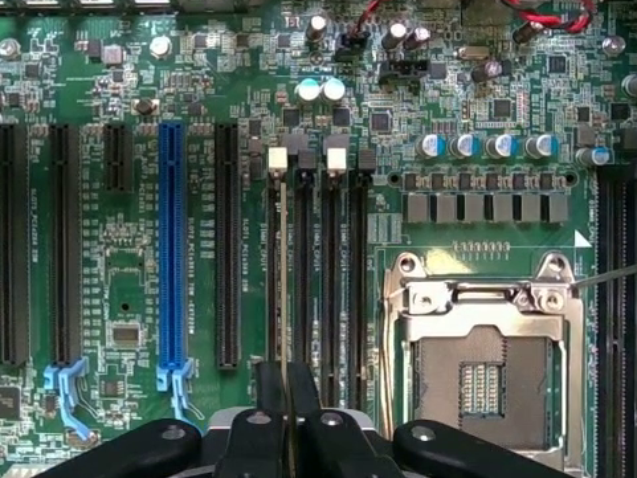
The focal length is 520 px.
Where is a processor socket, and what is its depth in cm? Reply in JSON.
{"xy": [480, 375], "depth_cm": 19.5}
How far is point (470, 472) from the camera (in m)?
0.093
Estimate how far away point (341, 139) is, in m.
0.195
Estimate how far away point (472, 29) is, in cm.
19.7
